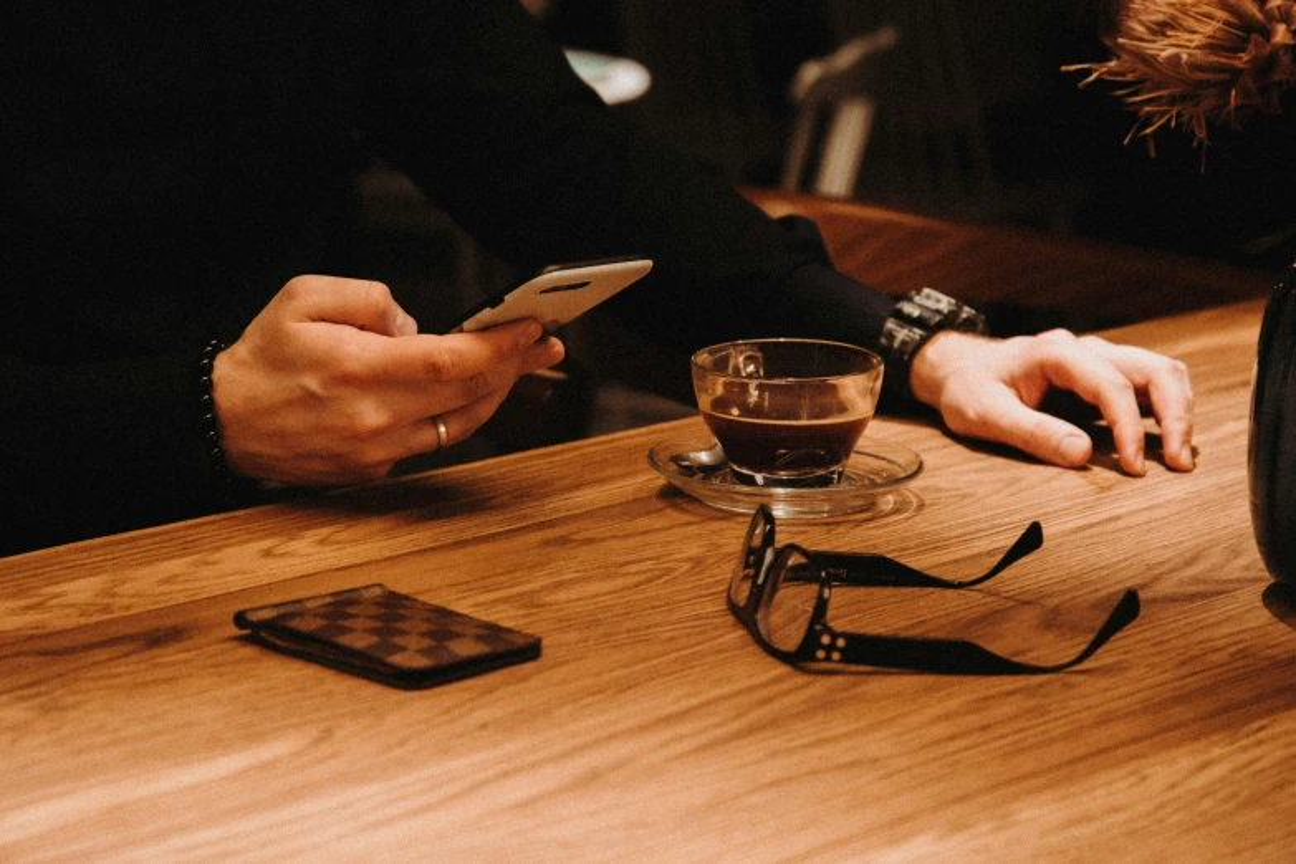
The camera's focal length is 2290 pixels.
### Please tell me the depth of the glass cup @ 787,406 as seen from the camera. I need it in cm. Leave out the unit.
106.8

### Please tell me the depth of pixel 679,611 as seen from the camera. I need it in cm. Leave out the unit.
93.4

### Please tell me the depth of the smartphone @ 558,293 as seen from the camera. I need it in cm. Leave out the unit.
100.1

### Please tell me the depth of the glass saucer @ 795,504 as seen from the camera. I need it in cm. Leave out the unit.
106.4

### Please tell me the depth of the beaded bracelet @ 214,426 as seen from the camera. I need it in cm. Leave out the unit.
108.8

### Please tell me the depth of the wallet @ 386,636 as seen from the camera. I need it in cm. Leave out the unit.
88.3

